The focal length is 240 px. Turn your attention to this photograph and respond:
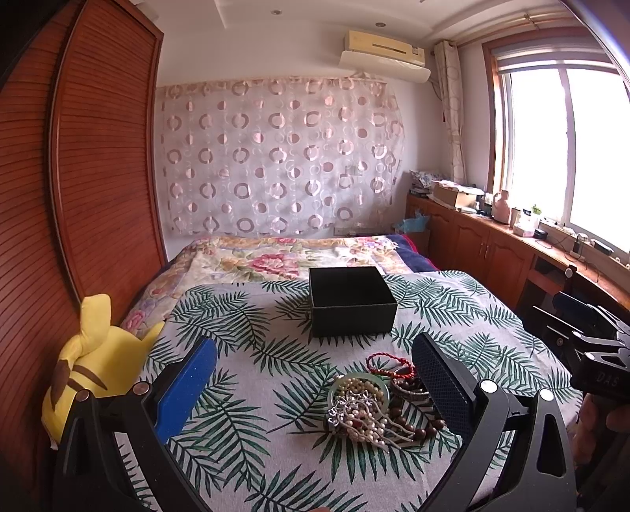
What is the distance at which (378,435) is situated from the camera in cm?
20.5

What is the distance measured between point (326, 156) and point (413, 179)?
900mm

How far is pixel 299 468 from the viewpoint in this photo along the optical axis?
0.177 meters

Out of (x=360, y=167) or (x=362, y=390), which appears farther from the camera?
(x=360, y=167)

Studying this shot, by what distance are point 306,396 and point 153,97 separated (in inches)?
59.14

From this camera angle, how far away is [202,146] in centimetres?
178.6

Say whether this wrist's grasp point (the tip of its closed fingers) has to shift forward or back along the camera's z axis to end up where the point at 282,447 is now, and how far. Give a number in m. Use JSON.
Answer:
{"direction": "forward", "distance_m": 0.069}

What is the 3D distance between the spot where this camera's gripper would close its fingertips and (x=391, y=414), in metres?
0.185

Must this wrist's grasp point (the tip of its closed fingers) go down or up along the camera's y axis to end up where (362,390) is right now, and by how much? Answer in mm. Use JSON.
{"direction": "down", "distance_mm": 107}

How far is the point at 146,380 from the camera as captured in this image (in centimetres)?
25.0

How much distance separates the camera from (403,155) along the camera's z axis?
2.087 metres

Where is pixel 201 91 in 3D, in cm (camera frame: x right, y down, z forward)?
(-101.4, -157.2, 155.6)

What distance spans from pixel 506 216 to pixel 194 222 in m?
2.610

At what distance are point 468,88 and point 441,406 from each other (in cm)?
261.8

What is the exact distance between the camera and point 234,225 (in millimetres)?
2145

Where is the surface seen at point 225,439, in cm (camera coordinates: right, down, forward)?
(-9.6, 18.4, 19.9)

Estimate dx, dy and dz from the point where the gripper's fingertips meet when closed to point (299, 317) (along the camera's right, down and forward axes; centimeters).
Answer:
(-2.6, 4.8, 27.5)

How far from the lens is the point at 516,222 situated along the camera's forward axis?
120.2 cm

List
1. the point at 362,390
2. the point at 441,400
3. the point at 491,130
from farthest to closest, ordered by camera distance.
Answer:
the point at 491,130 → the point at 362,390 → the point at 441,400

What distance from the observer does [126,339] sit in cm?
47.3

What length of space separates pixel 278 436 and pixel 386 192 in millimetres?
2312

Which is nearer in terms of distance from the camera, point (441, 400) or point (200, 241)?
point (441, 400)

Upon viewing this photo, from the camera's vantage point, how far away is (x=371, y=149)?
201.2 centimetres

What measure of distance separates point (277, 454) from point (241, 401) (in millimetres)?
84

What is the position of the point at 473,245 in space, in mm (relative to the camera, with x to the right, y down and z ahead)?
(1115, -162, 1430)

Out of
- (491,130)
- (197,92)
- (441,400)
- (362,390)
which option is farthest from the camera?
(197,92)
